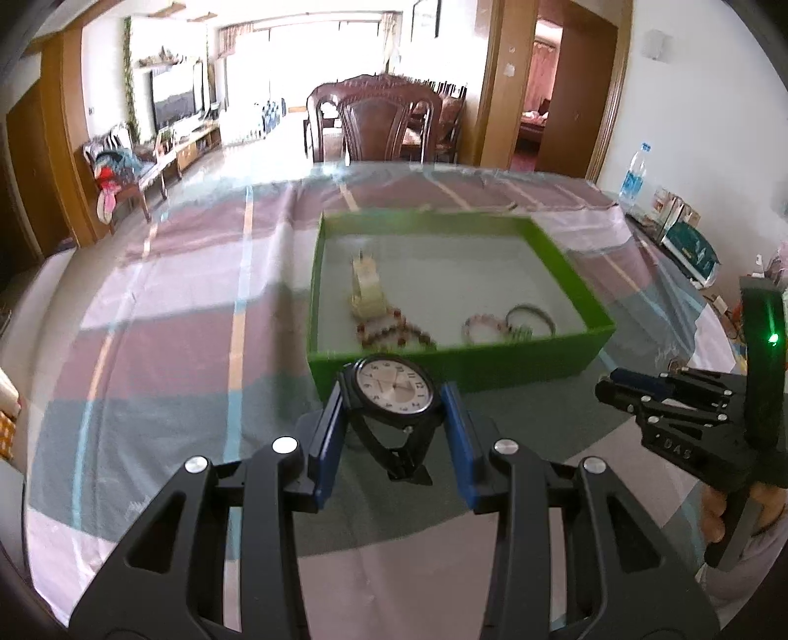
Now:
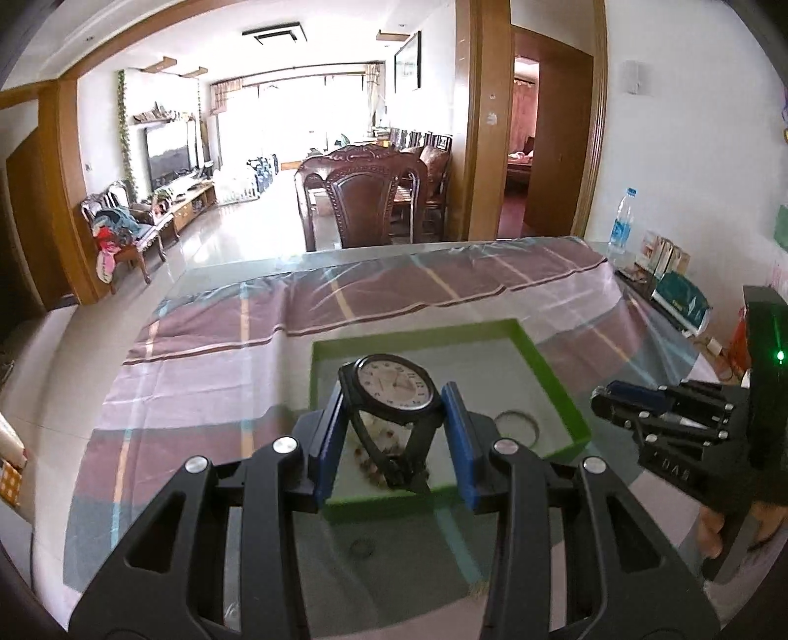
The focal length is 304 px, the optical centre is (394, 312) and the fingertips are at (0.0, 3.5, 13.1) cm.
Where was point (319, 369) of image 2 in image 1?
[323, 248]
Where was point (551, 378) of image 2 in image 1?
[565, 269]
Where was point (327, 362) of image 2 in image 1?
[331, 240]
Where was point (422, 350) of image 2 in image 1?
[434, 236]
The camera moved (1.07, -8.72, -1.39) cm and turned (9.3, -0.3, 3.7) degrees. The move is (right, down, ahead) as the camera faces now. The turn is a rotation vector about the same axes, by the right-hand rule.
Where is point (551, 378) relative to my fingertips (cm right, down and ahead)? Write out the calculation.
Same point in image 1: (565, 269)
Lens distortion: too large to triangulate
Depth ~ 31.7 cm
Right of the camera ~ 18.5 cm
Down from the camera ~ 7.8 cm
From the fingertips = (right, down, depth) - fingertips = (18.5, 7.8, 31.7) - (0.0, 3.5, 13.1) = (18.5, 4.3, 18.6) cm
If I closed now, would that point be between the fingertips? no
